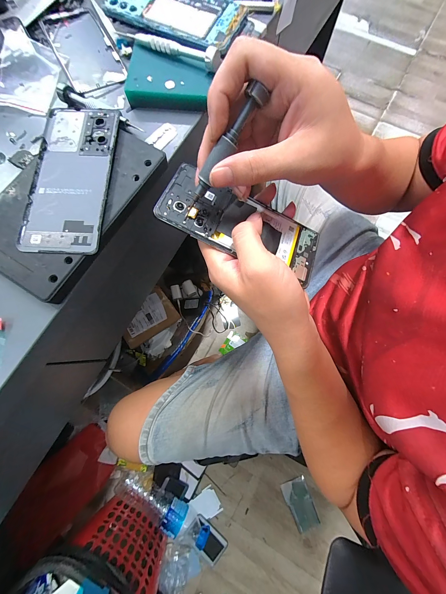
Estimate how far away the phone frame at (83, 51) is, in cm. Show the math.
Endpoints: (63, 11), (102, 90)
Physical span ≈ 10.8 cm
Span in the image = √((102 − 63)² + (90 − 11)²) = 88 px
Focal length ≈ 230 px
Distance from the camera = focal length × physical span / span in the image = 230 × 10.8 / 88 = 28.2 cm
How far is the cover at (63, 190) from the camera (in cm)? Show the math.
Endpoints: (81, 109), (56, 253)
Physical span ≈ 13.9 cm
Span in the image = √((81 − 56)² + (253 − 109)²) = 146 px
Distance from the camera = focal length × physical span / span in the image = 230 × 13.9 / 146 = 21.9 cm
